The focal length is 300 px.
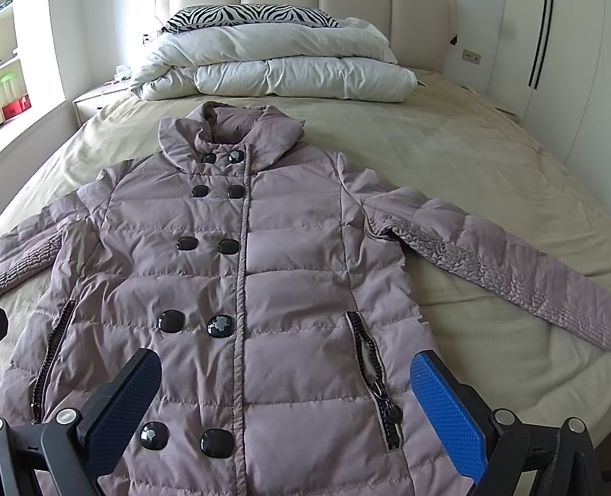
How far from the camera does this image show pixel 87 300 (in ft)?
0.85

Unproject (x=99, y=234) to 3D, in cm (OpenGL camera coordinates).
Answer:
(-28.3, 2.2, -34.4)

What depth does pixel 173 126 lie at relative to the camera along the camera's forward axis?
0.48 meters

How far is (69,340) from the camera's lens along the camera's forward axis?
224 millimetres

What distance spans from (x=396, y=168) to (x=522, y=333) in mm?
392

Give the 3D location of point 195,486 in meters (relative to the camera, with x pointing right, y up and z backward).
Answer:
(-0.078, -0.174, -0.157)

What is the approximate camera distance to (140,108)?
0.80 metres

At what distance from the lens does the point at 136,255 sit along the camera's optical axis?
1.071 feet

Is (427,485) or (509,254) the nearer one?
(427,485)

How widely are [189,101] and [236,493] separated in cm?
99.0

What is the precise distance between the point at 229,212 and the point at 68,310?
0.24 m

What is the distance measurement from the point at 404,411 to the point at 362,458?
0.192 ft

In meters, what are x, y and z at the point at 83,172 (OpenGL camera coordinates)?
(-0.462, 0.168, -0.491)

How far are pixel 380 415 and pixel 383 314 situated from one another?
115mm

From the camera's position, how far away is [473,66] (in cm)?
174.1

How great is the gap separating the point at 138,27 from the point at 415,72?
5.809 feet

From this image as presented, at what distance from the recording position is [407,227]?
0.39 m

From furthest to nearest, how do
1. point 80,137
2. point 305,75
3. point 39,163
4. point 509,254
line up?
point 39,163 > point 305,75 > point 80,137 > point 509,254

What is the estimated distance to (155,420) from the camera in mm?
197

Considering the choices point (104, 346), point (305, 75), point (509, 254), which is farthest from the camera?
point (305, 75)

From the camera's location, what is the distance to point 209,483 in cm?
16.1

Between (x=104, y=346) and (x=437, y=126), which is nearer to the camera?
(x=104, y=346)

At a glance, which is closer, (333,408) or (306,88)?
(333,408)
